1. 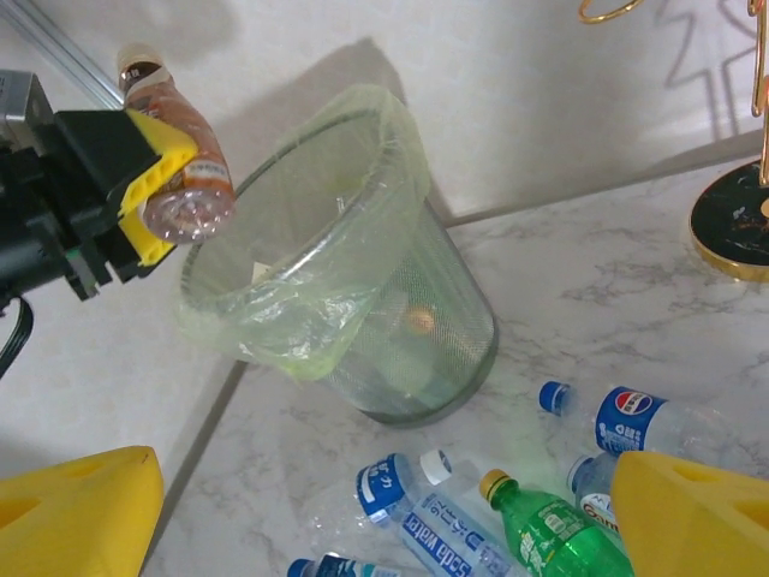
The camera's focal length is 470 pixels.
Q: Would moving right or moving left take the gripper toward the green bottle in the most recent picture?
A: right
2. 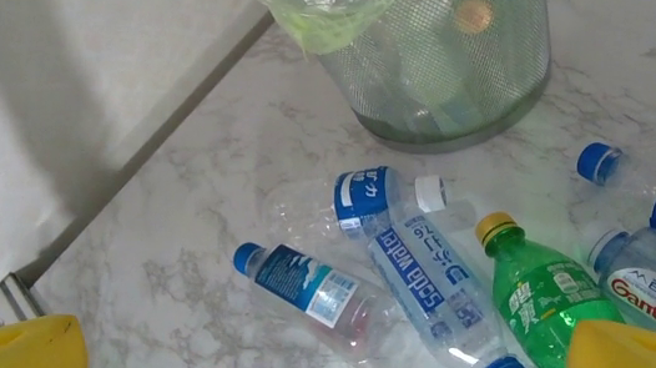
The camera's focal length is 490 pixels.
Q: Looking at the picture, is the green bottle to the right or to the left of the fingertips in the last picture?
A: right
